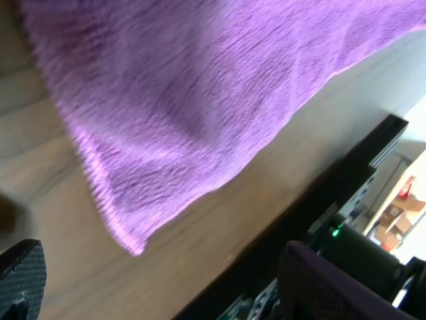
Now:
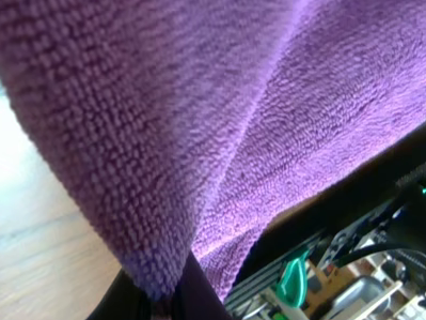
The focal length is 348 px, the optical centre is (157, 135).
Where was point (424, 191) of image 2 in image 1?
[335, 233]
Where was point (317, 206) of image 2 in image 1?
[235, 267]
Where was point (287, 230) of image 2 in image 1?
[206, 302]
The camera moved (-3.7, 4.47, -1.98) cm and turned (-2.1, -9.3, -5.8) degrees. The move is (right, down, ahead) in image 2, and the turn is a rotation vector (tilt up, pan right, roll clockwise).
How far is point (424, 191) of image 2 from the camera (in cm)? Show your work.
Same point in image 1: (335, 233)
Lens distortion: small
Corrected for the turn = (335, 233) rotated by (2.1, 9.3, 5.8) degrees = (399, 251)
Disparity in y = 251 - 191 = 60 px
Pixels from centre = 251 - 135 = 116 px
Depth = (focal length * move down - pixels from centre * move ahead) / disparity = (348 * 4.47 - 116 * (-1.98)) / 60 = (1555.56 - (-229.68)) / 60 = 1785.24 / 60 = 29.8 cm
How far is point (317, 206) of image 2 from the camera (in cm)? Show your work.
Same point in image 1: (235, 267)
Lens distortion: small
Corrected for the turn = (235, 267) rotated by (2.1, 9.3, 5.8) degrees = (282, 269)
Disparity in y = 269 - 206 = 63 px
Pixels from centre = 269 - 135 = 134 px
Depth = (focal length * move down - pixels from centre * move ahead) / disparity = (348 * 4.47 - 134 * (-1.98)) / 63 = (1555.56 - (-265.32)) / 63 = 1820.88 / 63 = 28.9 cm
